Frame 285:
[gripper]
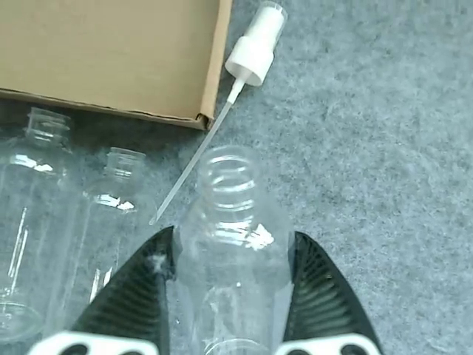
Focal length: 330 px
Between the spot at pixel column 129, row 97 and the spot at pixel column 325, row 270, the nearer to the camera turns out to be the spot at pixel column 325, row 270.
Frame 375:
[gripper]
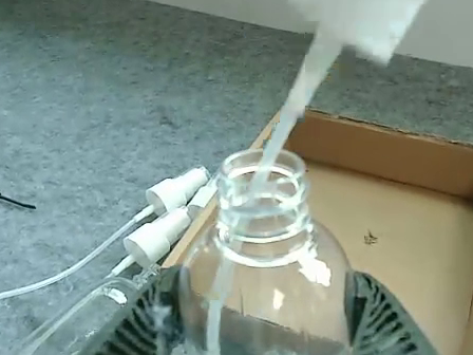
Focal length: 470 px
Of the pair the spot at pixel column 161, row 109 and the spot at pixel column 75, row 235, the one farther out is the spot at pixel column 161, row 109.
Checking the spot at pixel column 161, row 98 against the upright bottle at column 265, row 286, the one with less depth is the upright bottle at column 265, row 286.
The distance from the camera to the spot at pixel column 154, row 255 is 27.6 cm.
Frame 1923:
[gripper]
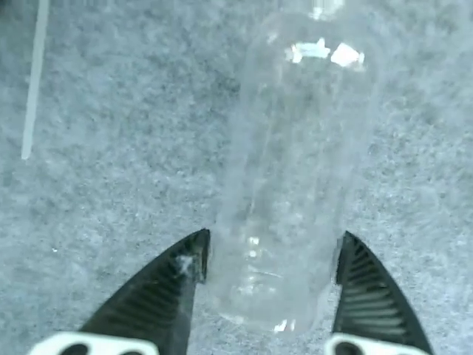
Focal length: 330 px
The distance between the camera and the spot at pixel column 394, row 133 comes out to 14.1 cm.
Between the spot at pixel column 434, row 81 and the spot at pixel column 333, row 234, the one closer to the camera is the spot at pixel column 434, row 81.
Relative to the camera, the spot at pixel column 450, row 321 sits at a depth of 17.5 cm.
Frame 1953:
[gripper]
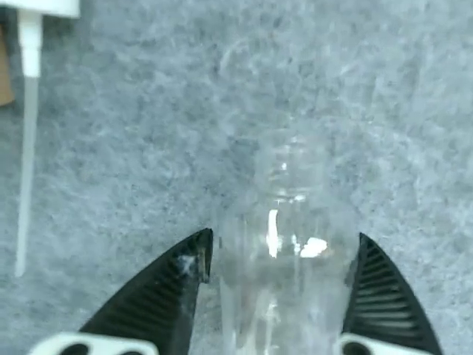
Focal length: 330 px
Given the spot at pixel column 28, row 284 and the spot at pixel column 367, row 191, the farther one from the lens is the spot at pixel column 28, row 284.
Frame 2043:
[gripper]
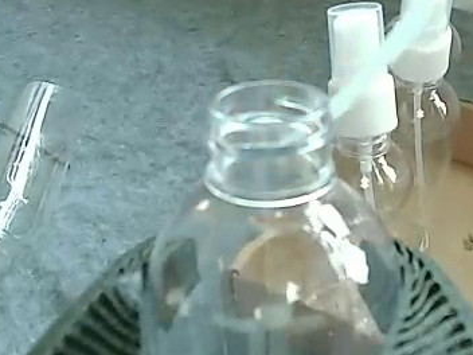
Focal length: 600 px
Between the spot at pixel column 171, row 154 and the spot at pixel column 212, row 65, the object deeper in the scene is the spot at pixel column 212, row 65.
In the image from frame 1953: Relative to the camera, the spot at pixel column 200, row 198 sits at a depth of 11.9 cm.
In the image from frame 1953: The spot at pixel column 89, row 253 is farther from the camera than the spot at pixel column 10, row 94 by 2.6 cm.
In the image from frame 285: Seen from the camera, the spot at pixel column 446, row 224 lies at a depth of 20.3 cm.
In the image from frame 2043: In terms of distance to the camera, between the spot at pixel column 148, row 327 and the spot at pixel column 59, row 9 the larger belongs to the spot at pixel column 59, row 9.
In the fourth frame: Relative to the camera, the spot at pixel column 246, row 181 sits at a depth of 11.5 cm.
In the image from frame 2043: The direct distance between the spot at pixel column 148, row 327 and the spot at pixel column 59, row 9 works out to 44.7 cm.
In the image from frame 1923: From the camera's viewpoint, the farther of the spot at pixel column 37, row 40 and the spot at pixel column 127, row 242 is the spot at pixel column 127, row 242.
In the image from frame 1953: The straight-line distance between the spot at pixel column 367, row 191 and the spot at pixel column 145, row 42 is 8.5 cm.
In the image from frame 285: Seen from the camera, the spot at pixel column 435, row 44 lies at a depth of 20.4 cm.
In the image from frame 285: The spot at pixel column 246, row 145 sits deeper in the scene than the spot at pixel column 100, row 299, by 11.0 cm.
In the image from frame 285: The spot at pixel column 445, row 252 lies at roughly 20.3 cm from the camera.
